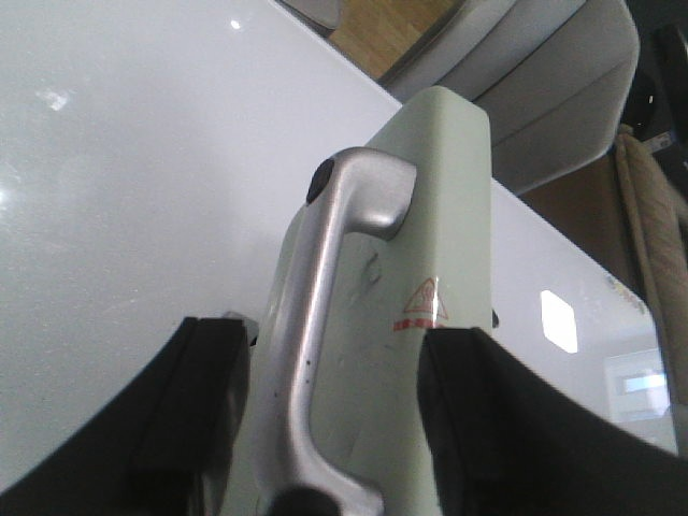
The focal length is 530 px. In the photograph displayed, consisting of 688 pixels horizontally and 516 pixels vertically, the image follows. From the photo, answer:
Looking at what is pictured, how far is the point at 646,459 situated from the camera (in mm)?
71

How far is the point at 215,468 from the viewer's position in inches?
3.20

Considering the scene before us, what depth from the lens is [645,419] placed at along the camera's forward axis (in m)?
0.83

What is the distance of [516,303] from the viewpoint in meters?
0.69

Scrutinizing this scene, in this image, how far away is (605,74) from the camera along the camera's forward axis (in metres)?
1.11

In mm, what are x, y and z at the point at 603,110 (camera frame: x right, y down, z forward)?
(545, -261, 1120)

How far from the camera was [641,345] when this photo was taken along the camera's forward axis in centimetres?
91.9

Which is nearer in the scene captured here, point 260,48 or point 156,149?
point 156,149

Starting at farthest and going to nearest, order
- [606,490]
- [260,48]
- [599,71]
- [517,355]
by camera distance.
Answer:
[599,71], [517,355], [260,48], [606,490]

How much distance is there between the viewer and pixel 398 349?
0.18 m

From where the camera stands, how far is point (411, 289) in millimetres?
192

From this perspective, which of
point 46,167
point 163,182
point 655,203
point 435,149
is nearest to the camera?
point 435,149

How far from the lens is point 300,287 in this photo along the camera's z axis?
0.18m

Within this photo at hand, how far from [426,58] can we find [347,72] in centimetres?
46.1

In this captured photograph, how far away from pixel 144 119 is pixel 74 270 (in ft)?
0.45

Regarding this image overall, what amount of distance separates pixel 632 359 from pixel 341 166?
0.85m

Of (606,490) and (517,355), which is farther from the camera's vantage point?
(517,355)

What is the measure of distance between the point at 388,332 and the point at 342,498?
0.196 feet

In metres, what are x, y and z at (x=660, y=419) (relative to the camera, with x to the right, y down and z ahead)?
(0.515, 0.303, 0.867)

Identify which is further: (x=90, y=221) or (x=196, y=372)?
(x=90, y=221)

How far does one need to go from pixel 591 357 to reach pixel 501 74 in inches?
25.30

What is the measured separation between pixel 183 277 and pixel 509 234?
498mm

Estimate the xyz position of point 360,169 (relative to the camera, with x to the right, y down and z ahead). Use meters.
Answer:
(0.006, -0.026, 0.211)
